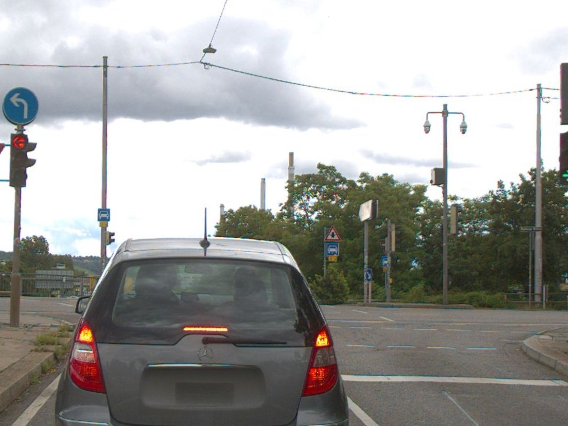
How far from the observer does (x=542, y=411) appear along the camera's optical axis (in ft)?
30.0

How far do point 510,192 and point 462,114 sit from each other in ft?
76.5

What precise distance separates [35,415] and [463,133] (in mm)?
24026

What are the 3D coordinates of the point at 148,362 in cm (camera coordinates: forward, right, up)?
(496, -76, -79)

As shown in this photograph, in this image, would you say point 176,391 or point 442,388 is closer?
point 176,391

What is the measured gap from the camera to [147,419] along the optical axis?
196 inches

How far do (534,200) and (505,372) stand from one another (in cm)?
4023

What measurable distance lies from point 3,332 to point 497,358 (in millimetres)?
7704

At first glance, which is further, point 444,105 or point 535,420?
point 444,105

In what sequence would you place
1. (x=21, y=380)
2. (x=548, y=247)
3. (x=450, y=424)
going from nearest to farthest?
(x=450, y=424) → (x=21, y=380) → (x=548, y=247)

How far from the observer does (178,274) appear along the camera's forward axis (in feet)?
20.8

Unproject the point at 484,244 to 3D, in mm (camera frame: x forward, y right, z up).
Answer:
(53837, 11701, -1793)

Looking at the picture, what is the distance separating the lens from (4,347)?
39.1ft

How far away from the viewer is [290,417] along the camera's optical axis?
504 centimetres

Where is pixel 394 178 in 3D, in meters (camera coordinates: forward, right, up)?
(62.29, 7.46, 2.21)

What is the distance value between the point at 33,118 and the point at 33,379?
6.63 m

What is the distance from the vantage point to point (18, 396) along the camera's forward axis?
861 centimetres

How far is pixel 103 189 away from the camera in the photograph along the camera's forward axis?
150 feet

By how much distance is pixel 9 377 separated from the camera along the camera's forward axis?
29.7 feet

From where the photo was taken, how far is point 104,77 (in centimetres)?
4621

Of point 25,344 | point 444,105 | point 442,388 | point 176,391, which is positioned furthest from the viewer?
point 444,105

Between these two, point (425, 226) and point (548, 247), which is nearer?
point (548, 247)

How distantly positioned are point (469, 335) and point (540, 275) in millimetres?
31738
